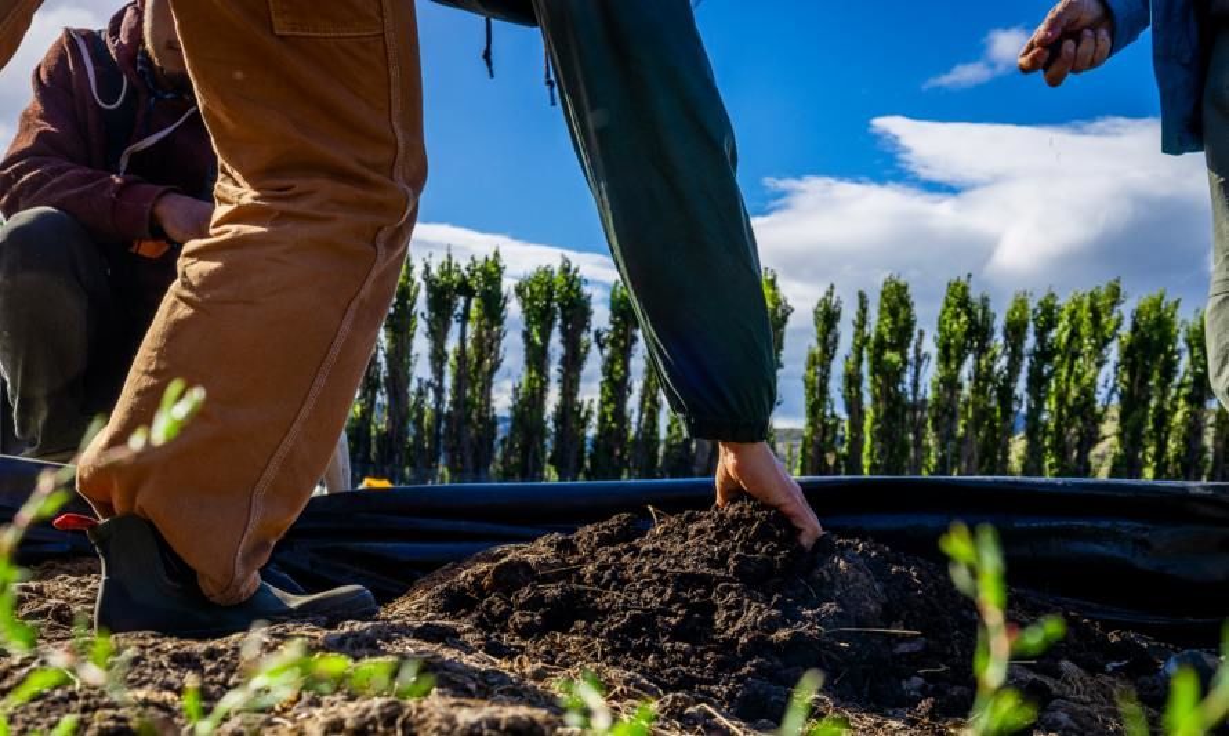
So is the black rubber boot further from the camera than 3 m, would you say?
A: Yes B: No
B
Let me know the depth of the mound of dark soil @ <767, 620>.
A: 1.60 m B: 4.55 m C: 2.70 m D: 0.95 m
A
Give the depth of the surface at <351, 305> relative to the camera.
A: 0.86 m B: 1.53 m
B
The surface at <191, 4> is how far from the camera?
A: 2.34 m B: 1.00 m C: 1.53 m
C
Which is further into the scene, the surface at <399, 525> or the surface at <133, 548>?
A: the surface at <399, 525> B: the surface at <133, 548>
A
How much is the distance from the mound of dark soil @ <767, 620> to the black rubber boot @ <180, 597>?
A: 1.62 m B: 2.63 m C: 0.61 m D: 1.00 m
C
